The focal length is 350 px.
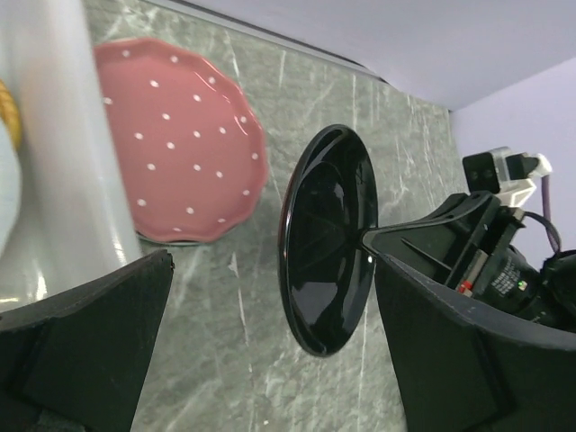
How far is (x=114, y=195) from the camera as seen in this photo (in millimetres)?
189

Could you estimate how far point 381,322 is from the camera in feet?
1.620

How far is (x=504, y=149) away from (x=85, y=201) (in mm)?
341

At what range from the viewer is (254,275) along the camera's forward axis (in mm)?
382

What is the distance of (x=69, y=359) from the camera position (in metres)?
0.080

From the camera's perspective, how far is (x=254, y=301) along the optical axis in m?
0.375

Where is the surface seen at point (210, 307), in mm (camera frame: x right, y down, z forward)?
(-75, 87, 343)

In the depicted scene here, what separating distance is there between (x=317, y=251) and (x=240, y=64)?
295 millimetres

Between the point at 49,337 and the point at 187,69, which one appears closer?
the point at 49,337

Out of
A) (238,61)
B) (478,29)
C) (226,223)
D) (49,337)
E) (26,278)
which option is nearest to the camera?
(49,337)

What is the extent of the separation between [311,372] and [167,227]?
0.234 m

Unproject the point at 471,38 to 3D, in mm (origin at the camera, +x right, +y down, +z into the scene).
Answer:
(293, -286, 553)

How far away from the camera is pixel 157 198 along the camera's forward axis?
1.032ft

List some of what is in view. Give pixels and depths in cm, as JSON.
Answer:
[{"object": "dark plate", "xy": [328, 238], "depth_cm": 26.1}]

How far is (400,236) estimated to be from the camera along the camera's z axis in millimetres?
292

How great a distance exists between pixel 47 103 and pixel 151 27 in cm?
20.8

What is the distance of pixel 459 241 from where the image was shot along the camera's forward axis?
0.297 meters

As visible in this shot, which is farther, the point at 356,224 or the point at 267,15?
the point at 267,15
